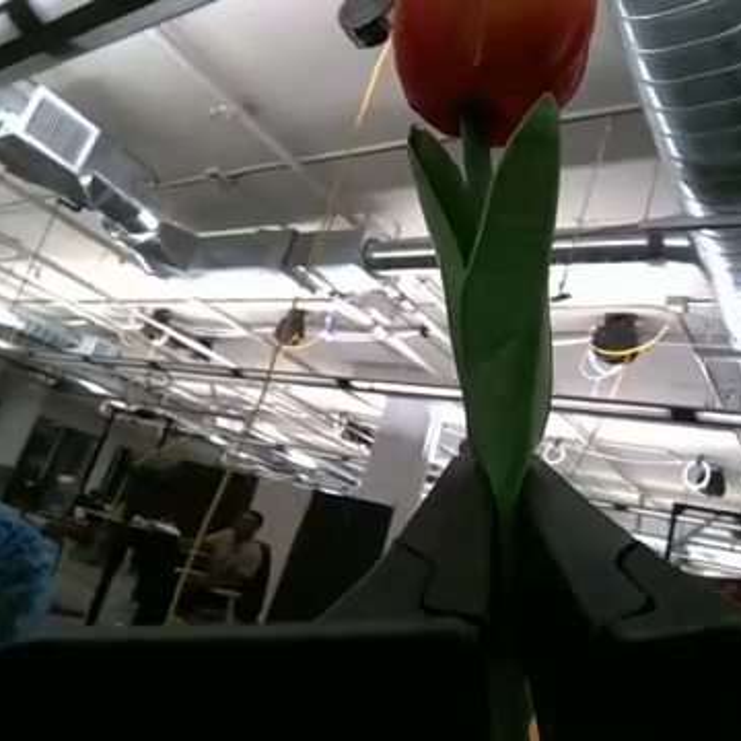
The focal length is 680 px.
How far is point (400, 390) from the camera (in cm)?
535.9
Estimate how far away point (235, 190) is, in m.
3.957
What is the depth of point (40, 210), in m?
4.460
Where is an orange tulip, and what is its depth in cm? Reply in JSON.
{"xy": [490, 50], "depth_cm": 10.7}
